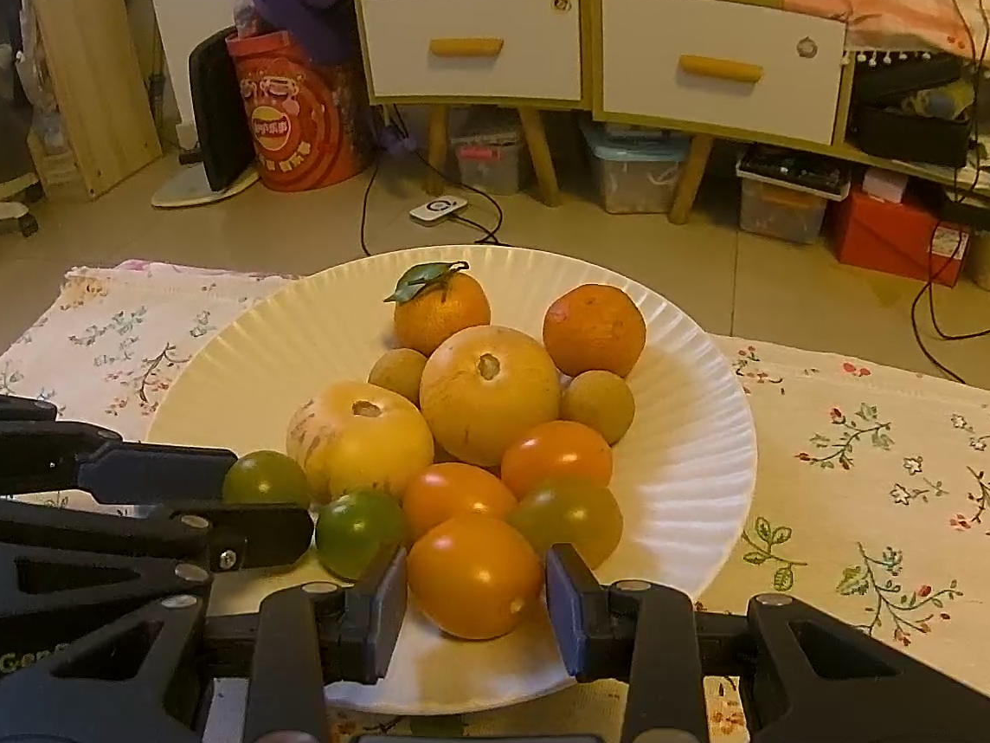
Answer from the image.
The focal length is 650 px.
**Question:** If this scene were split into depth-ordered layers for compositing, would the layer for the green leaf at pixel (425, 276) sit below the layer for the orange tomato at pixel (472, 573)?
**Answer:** yes

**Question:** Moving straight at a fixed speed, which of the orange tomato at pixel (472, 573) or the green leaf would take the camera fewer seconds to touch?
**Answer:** the orange tomato

